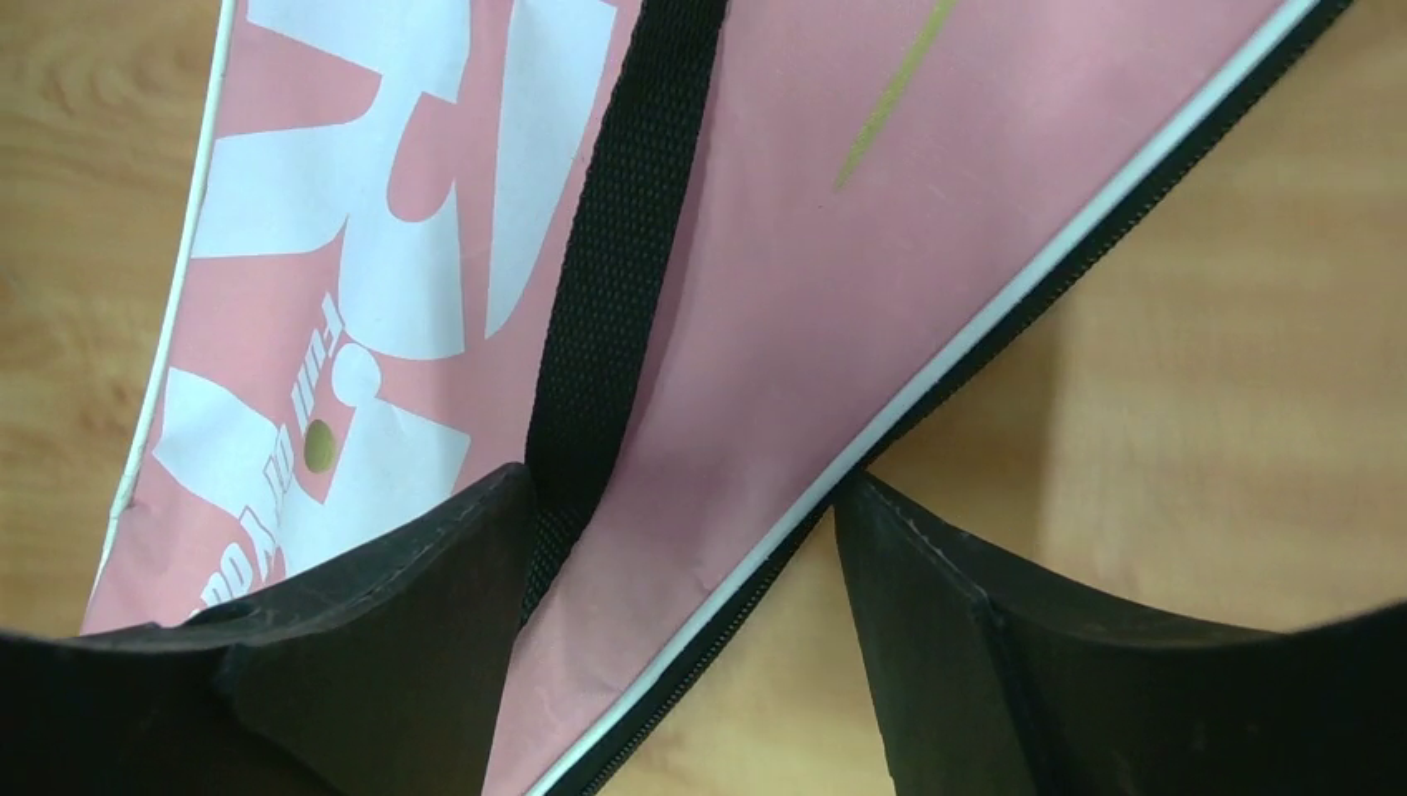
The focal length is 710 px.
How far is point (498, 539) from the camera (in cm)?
12.3
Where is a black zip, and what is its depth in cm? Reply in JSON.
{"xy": [681, 675], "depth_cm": 15.9}
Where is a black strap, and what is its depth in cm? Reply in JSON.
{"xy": [642, 158], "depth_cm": 14.1}
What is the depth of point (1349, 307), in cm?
12.2
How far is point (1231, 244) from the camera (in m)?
0.13
